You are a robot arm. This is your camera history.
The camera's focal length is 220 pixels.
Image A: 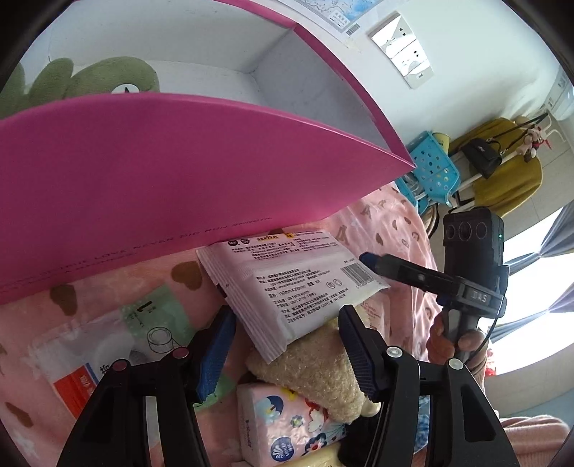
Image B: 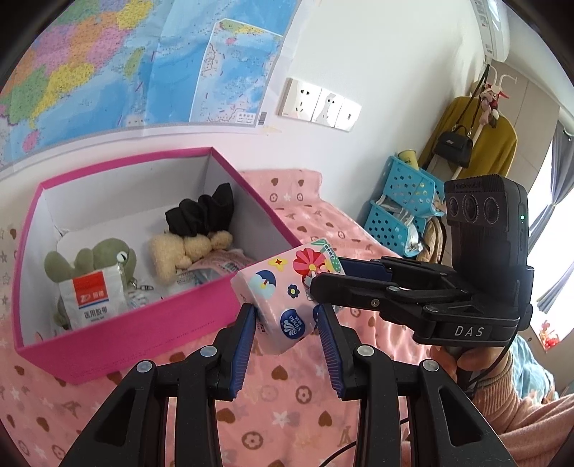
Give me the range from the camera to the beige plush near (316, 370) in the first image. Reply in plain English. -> The z-distance from the camera to the beige plush near (316, 370) in the first image is 94 millimeters.
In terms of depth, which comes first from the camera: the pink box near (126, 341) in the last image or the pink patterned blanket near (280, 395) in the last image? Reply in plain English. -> Of the pink box near (126, 341) in the last image and the pink patterned blanket near (280, 395) in the last image, the shallower in depth is the pink box.
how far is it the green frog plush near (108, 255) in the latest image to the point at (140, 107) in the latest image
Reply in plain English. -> The real-world distance between the green frog plush near (108, 255) in the latest image and the point at (140, 107) in the latest image is approximately 216 millimeters.
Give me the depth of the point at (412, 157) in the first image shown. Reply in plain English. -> The range from the camera to the point at (412, 157) in the first image shown is 719 millimeters.
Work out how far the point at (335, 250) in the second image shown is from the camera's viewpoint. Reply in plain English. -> The depth at the point at (335, 250) in the second image shown is 400 millimeters.
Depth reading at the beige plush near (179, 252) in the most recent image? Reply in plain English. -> The depth of the beige plush near (179, 252) in the most recent image is 246 millimeters.
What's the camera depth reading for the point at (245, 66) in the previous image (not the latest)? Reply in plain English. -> From where the picture was taken, the point at (245, 66) in the previous image (not the latest) is about 215 millimeters away.
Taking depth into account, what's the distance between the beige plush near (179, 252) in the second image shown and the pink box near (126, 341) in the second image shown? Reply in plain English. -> The Euclidean distance from the beige plush near (179, 252) in the second image shown to the pink box near (126, 341) in the second image shown measures 134 millimeters.
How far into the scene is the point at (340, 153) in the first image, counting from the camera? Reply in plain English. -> The picture puts the point at (340, 153) in the first image at a depth of 77 millimeters.
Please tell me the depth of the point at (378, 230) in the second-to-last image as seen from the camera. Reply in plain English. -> Looking through the camera, the point at (378, 230) in the second-to-last image is about 270 millimeters away.
